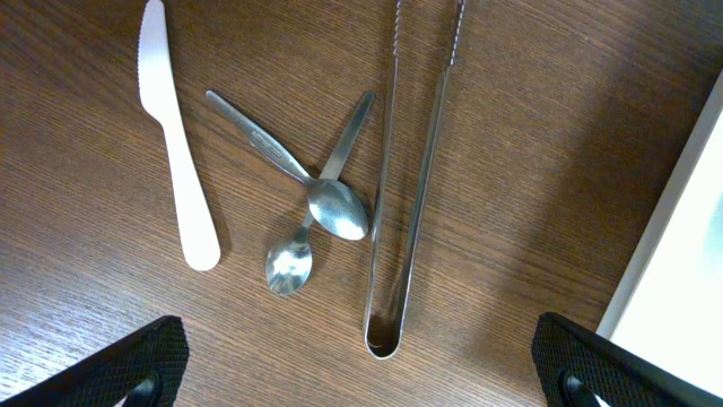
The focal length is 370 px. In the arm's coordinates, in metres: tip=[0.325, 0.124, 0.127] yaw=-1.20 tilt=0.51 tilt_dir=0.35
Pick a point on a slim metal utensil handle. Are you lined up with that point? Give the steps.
Slim metal utensil handle: at (385, 349)
Spot straight below the gripper: (357, 270)
Offset right in the picture ≈ 0.019 m
Offset up in the picture ≈ -0.049 m
Picture right, in the arm's axes = (cos(yaw), sin(yaw)) = (cos(-1.20), sin(-1.20)) = (0.362, -0.932)
Picture up, in the arm's axes = (-sin(yaw), cos(yaw)) = (0.932, 0.362)
Move = offset right × picture right + offset up × picture up = 0.019 × (0.362, -0.932) + (-0.049) × (0.932, 0.362) = (-0.039, -0.035) m
Goal = tip + move = (0.325, 0.124) + (-0.039, -0.035) = (0.286, 0.089) m
Length of the move = √((-0.039)² + (-0.035)²) = 0.052 m
Lined up (within 0.02 m)? 0.052 ≥ 0.02, so no
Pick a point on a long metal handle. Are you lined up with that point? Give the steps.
Long metal handle: at (262, 140)
Spot straight below the gripper: (357, 270)
Offset right in the picture ≈ -0.060 m
Offset up in the picture ≈ 0.080 m
Picture right, in the arm's axes = (cos(yaw), sin(yaw)) = (cos(-1.20), sin(-1.20)) = (0.362, -0.932)
Picture up, in the arm's axes = (-sin(yaw), cos(yaw)) = (0.932, 0.362)
Move = offset right × picture right + offset up × picture up = -0.060 × (0.362, -0.932) + 0.080 × (0.932, 0.362) = (0.053, 0.085) m
Goal = tip + move = (0.325, 0.124) + (0.053, 0.085) = (0.378, 0.209) m
Length of the move = √(0.053² + 0.085²) = 0.100 m
Lined up (within 0.02 m)? 0.100 ≥ 0.02, so no
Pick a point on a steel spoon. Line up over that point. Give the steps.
Steel spoon: at (337, 210)
Spot straight below the gripper: (357, 270)
Offset right in the picture ≈ -0.012 m
Offset up in the picture ≈ 0.037 m
Picture right, in the arm's axes = (cos(yaw), sin(yaw)) = (cos(-1.20), sin(-1.20)) = (0.362, -0.932)
Picture up, in the arm's axes = (-sin(yaw), cos(yaw)) = (0.932, 0.362)
Move = offset right × picture right + offset up × picture up = -0.012 × (0.362, -0.932) + 0.037 × (0.932, 0.362) = (0.030, 0.025) m
Goal = tip + move = (0.325, 0.124) + (0.030, 0.025) = (0.355, 0.149) m
Length of the move = √(0.030² + 0.025²) = 0.039 m
Already lined up (within 0.02 m)? 0.039 ≥ 0.02, so no
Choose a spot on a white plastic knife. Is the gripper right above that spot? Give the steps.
White plastic knife: at (159, 101)
Spot straight below the gripper: (357, 270)
Offset right in the picture ≈ -0.124 m
Offset up in the picture ≈ 0.104 m
Picture right, in the arm's axes = (cos(yaw), sin(yaw)) = (cos(-1.20), sin(-1.20)) = (0.362, -0.932)
Picture up, in the arm's axes = (-sin(yaw), cos(yaw)) = (0.932, 0.362)
Move = offset right × picture right + offset up × picture up = -0.124 × (0.362, -0.932) + 0.104 × (0.932, 0.362) = (0.052, 0.153) m
Goal = tip + move = (0.325, 0.124) + (0.052, 0.153) = (0.377, 0.277) m
Length of the move = √(0.052² + 0.153²) = 0.162 m
Lined up (within 0.02 m)? 0.162 ≥ 0.02, so no
